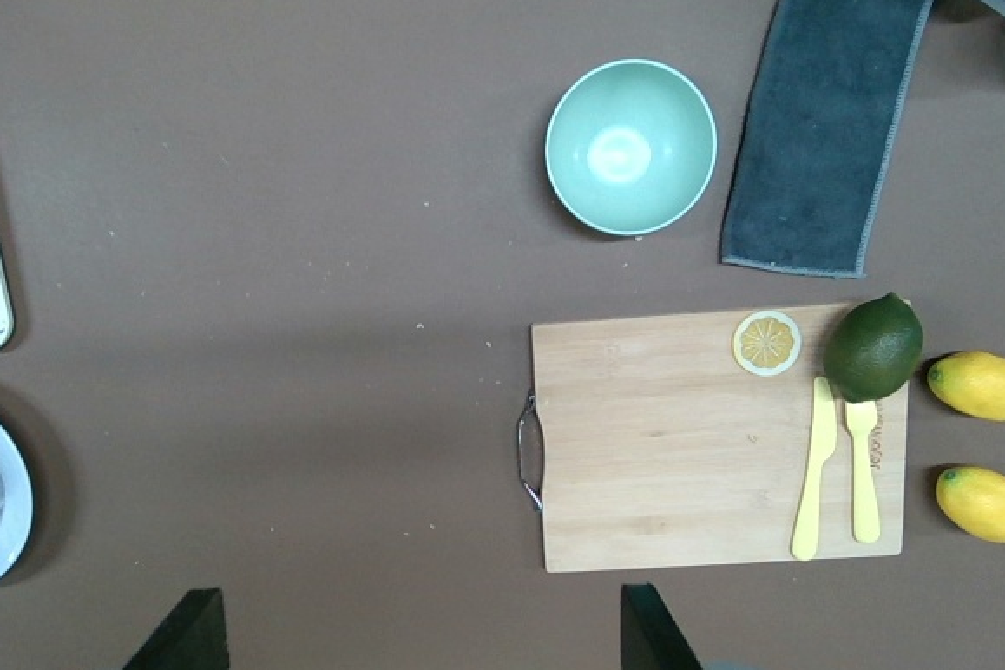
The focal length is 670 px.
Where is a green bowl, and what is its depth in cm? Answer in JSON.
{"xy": [632, 127], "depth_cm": 56.3}
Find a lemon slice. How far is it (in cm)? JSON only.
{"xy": [768, 339], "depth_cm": 58.7}
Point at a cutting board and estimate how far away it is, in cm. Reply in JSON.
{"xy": [676, 452], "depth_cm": 61.0}
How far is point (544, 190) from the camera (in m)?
0.585
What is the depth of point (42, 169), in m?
0.601
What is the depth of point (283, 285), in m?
0.609
